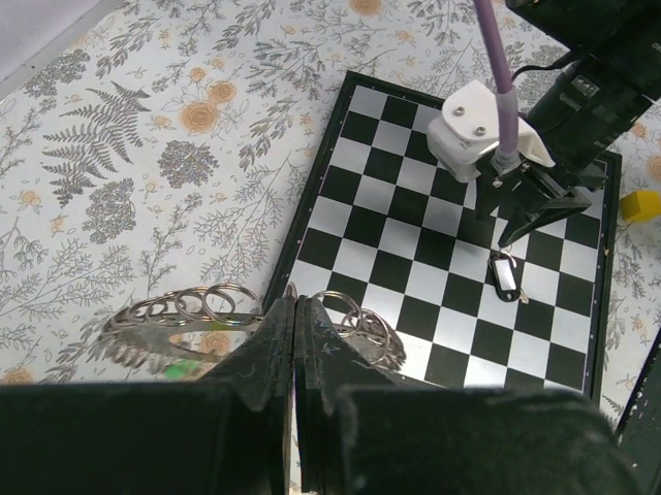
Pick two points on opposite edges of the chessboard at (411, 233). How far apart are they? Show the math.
True size ~ 31.2 cm
Edge pixels: (302, 199), (607, 296)
Size in the image = sqrt((607 - 302)**2 + (296 - 199)**2) = 320 px
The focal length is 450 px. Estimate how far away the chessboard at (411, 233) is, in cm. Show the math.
Depth = focal length * true size / size in the image = 450 * 31.2 / 320 = 43.9 cm
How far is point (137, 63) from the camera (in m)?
0.508
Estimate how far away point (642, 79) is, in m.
0.266
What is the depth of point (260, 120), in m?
0.493
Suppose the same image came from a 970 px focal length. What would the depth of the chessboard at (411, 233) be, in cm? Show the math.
Depth = focal length * true size / size in the image = 970 * 31.2 / 320 = 94.6 cm
